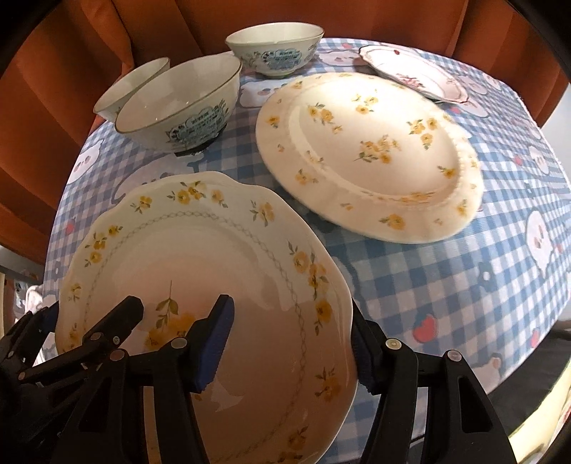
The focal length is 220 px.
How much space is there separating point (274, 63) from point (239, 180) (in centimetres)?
15.9

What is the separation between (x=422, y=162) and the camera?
16.2 cm

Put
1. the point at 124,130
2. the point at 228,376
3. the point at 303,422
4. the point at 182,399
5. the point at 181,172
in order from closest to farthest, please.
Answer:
the point at 182,399
the point at 303,422
the point at 228,376
the point at 124,130
the point at 181,172

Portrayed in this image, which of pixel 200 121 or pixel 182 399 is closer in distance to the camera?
pixel 182 399

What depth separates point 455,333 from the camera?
0.122m

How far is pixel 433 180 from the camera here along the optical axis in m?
0.149

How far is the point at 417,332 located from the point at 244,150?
0.210 m

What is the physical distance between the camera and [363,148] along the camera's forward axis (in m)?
0.172

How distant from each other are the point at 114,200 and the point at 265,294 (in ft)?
0.692

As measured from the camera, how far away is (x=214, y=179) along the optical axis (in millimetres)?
117

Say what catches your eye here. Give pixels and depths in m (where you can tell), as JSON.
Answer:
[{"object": "pink-flowered plate", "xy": [410, 71]}, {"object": "larger round yellow-flowered plate", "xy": [367, 153], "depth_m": 0.170}]

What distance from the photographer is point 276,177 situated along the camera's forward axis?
0.135m

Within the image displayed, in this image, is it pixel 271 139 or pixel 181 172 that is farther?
pixel 181 172

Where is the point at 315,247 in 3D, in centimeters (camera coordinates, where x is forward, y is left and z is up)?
(9.3, -1.3, -0.1)

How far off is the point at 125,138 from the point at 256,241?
0.288m

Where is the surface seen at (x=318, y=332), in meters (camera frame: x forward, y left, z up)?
(0.091, -0.015, -0.039)

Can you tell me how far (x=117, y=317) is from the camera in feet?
0.307

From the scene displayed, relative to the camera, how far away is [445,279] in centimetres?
13.7
